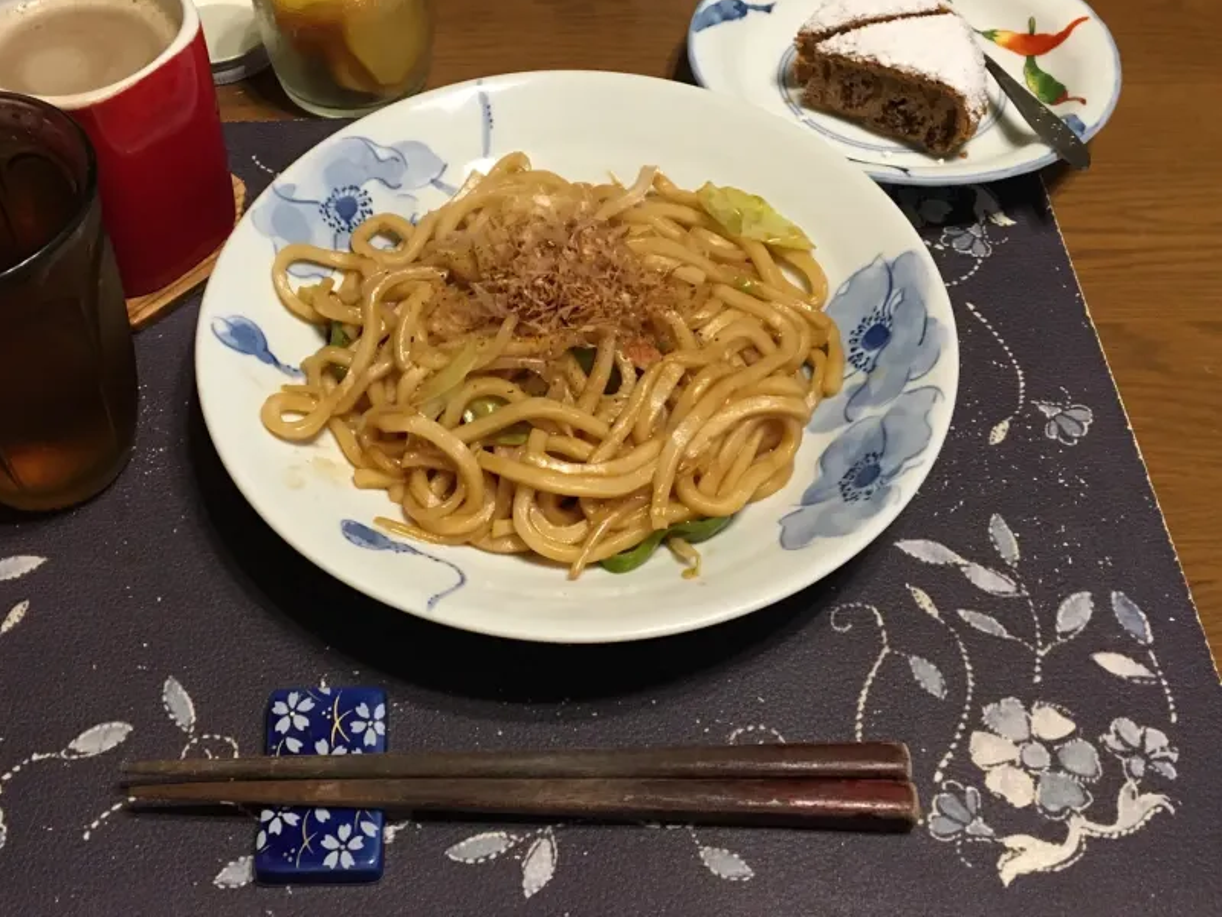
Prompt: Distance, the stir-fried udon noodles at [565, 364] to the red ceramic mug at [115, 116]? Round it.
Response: 0.16 m

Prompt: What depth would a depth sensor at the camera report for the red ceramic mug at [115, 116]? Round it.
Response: 0.44 m

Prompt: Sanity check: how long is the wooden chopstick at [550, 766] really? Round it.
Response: 0.21 m

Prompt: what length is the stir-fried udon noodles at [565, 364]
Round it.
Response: 0.18 m

